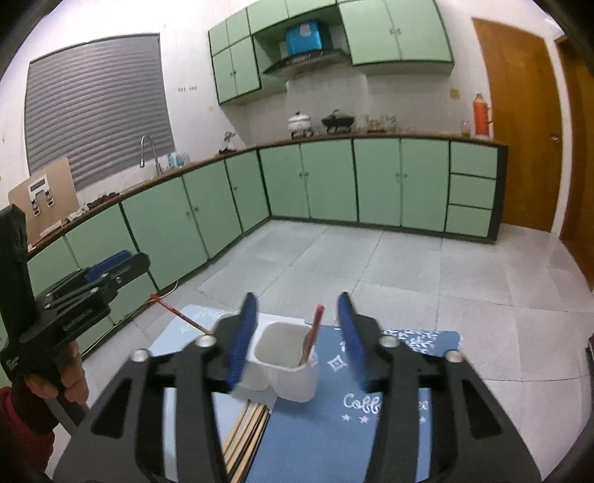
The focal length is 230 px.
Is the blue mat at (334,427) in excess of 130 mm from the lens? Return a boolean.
True
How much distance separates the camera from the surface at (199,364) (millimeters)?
Approx. 70 mm
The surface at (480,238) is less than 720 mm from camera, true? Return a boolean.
False
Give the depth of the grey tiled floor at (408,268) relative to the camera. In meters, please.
Approx. 1.316 m
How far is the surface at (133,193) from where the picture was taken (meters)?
Approx. 1.144 m
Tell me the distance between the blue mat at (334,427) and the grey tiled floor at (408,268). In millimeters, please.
Approx. 1258 mm
